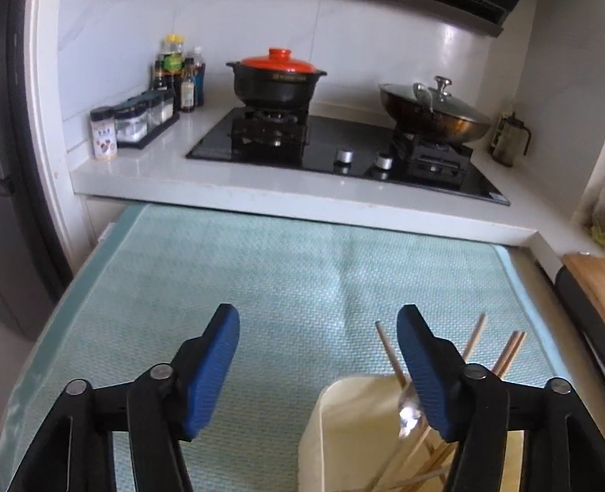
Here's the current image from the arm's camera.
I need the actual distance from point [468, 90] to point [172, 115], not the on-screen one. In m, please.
0.997 meters
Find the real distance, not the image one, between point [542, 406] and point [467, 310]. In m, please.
0.431 meters
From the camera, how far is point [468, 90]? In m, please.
0.899 meters
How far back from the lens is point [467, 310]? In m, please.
0.441 meters
